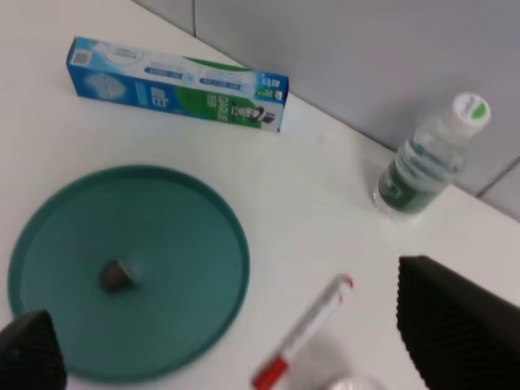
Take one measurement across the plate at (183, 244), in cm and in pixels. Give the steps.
True size ≈ 20.4 cm
Edge pixels: (55, 195), (208, 348)
Apparent size = √((208 - 55)² + (348 - 195)²) = 216 px
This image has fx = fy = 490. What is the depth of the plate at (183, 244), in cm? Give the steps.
Depth = focal length × true size / apparent size = 490 × 20.4 / 216 = 46.3 cm
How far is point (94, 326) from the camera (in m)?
0.429
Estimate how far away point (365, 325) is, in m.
0.472
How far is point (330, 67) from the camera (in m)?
0.527
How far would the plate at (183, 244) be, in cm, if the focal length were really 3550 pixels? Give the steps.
Depth = focal length × true size / apparent size = 3550 × 20.4 / 216 = 335.3 cm
